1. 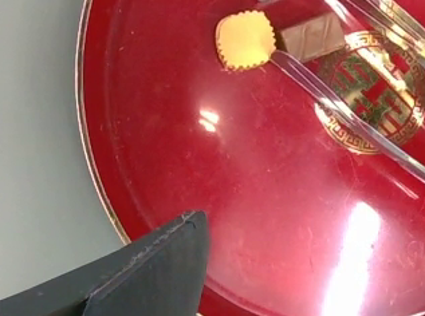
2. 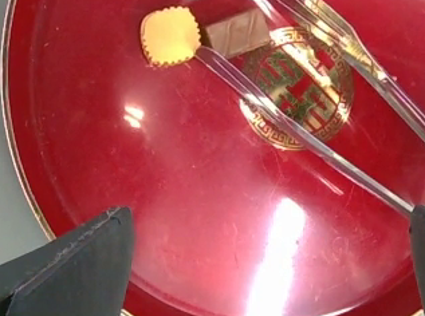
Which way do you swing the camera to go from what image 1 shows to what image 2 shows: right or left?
right

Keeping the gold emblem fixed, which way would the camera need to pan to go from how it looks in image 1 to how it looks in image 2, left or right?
right

